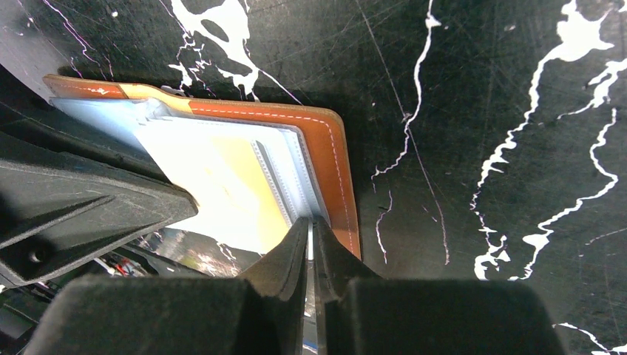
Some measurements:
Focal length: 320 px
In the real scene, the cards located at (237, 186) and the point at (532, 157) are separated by 10.7 cm, point to point.
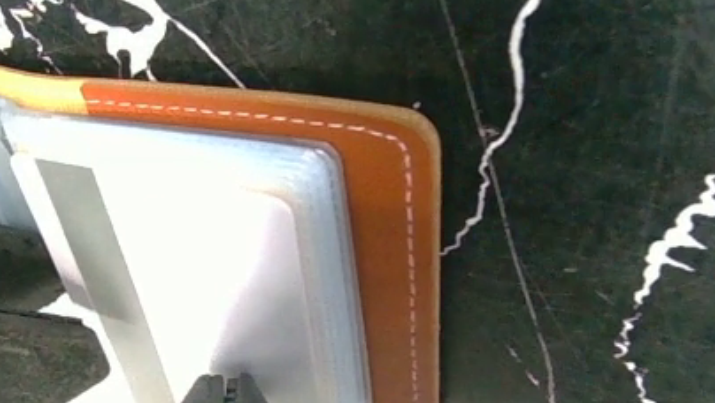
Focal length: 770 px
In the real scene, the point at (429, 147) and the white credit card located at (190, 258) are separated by 4.6 cm, point to point.
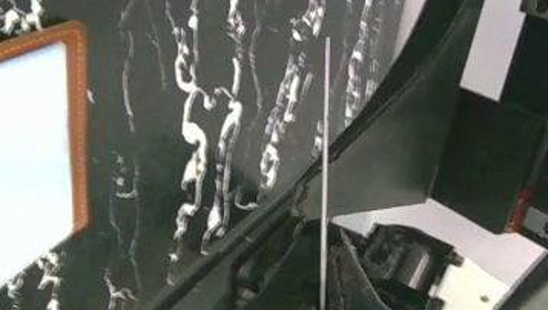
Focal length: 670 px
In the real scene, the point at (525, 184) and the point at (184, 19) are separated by 19.7 cm, point to point.
